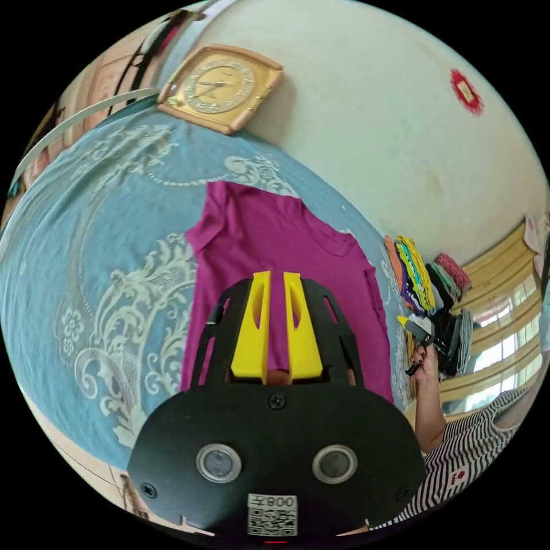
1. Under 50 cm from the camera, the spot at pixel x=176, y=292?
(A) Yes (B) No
A
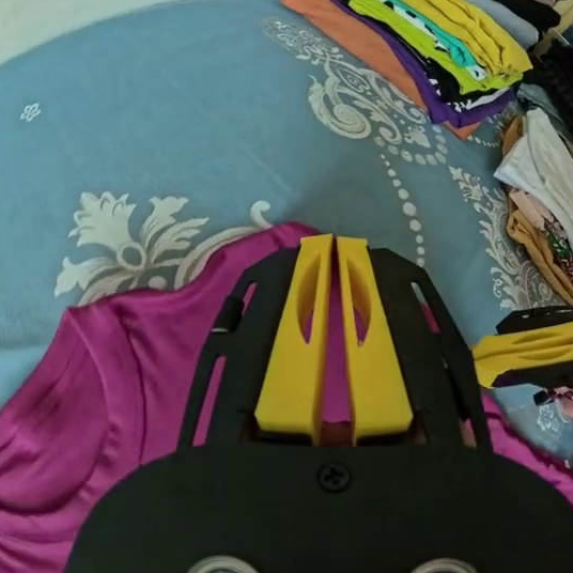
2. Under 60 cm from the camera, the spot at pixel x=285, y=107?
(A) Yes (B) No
A
